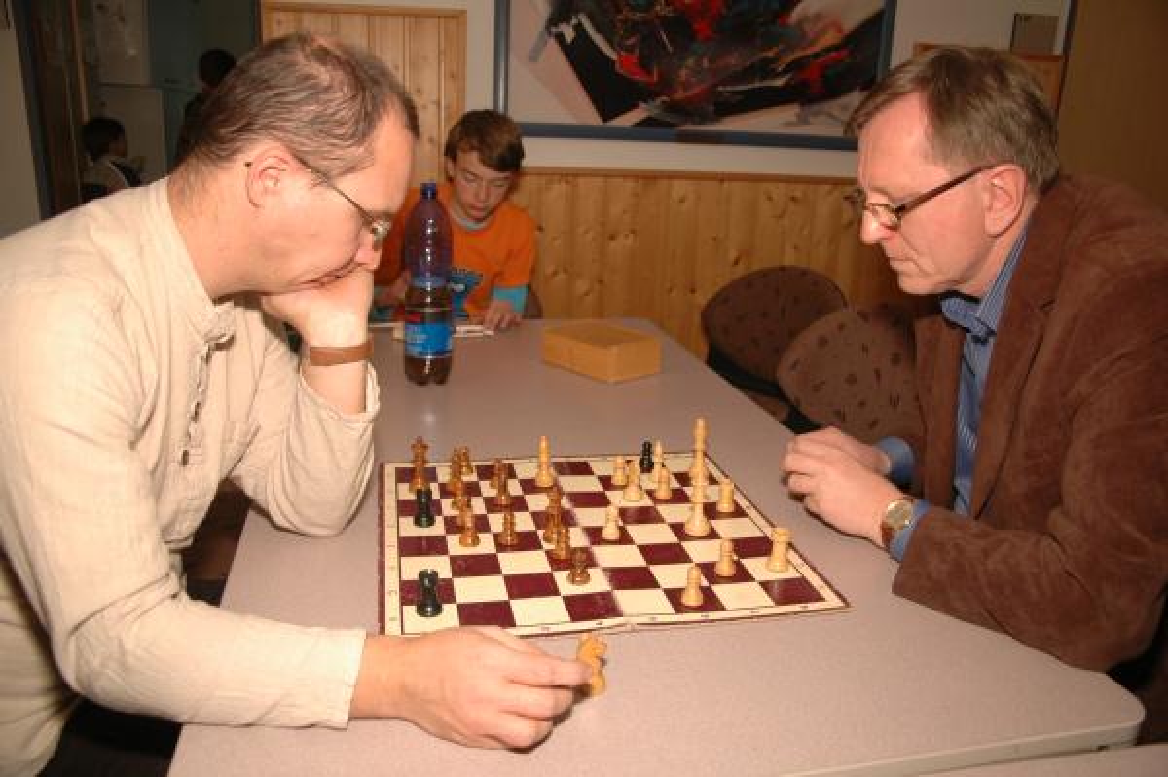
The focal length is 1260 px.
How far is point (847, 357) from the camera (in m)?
1.900
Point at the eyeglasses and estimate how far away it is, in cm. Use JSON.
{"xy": [900, 211], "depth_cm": 134.8}
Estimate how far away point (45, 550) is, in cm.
104.4
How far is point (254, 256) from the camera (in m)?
1.200
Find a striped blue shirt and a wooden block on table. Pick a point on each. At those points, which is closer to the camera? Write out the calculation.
Striped blue shirt: pixel (966, 390), depth ≈ 148.6 cm
Wooden block on table: pixel (602, 351), depth ≈ 181.2 cm
Comparison: 148.6 < 181.2
Closer to the camera: striped blue shirt
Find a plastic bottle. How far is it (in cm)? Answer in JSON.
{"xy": [429, 291], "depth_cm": 186.0}
